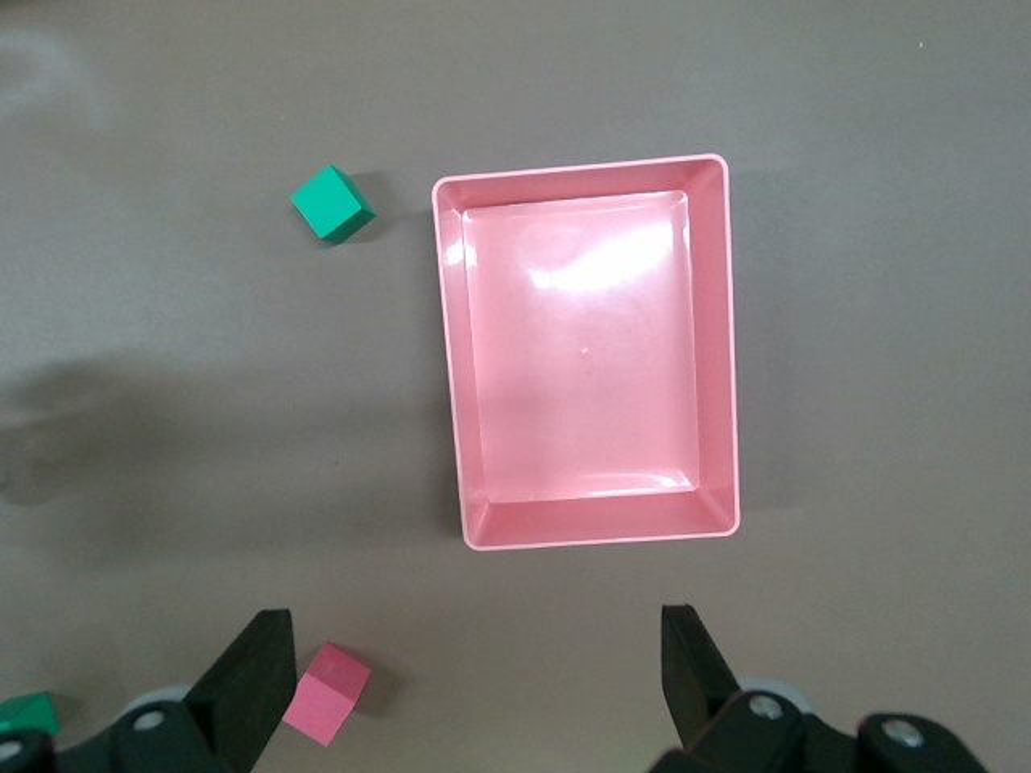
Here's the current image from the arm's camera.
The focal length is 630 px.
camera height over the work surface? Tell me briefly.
The camera is 62.3 cm above the work surface.
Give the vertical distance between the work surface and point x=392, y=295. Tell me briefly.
Relative to the work surface, the height of point x=392, y=295 is 0.0 cm.
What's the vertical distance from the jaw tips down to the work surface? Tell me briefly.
The fingertips are 47.0 cm off the work surface.
